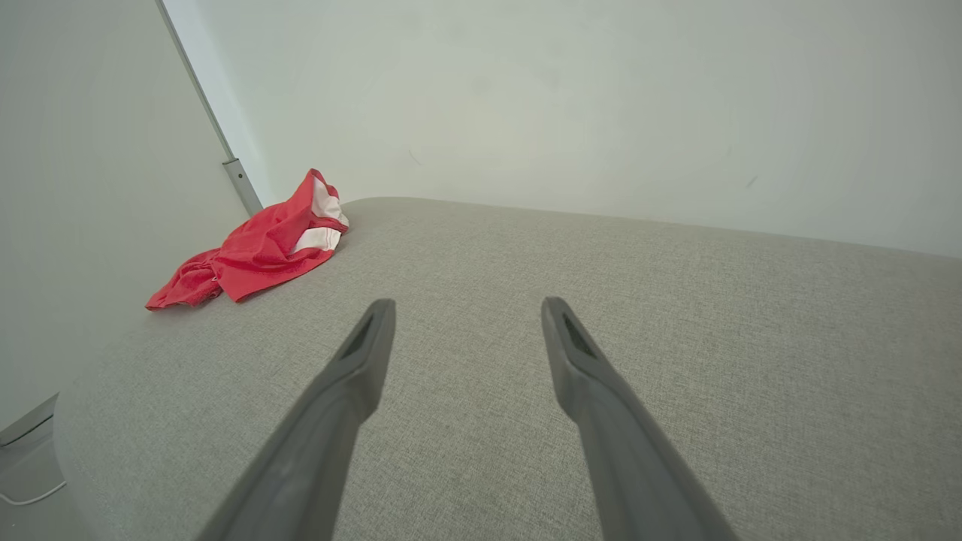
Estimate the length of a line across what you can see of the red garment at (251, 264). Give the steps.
Real size ≈ 19.1 cm
Endpoints: (195, 306), (338, 200)
Size in pixels = sqrt((338 - 195)^2 + (306 - 200)^2) = 178 px
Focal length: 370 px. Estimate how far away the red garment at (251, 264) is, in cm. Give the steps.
Depth = focal length * real size / size in pixels = 370 * 19.1 / 178 = 39.7 cm
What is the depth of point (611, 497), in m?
0.063
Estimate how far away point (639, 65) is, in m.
0.450
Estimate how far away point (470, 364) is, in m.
0.241
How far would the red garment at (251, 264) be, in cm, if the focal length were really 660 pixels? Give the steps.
Depth = focal length * real size / size in pixels = 660 * 19.1 / 178 = 70.8 cm
